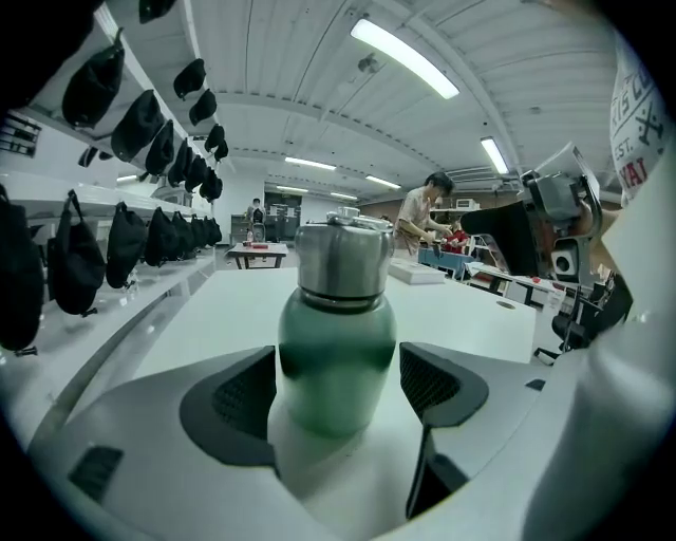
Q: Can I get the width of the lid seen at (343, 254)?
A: 3.8 centimetres
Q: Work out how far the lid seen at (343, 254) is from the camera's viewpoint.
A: 5.6 centimetres
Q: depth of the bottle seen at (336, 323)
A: 5.9 centimetres
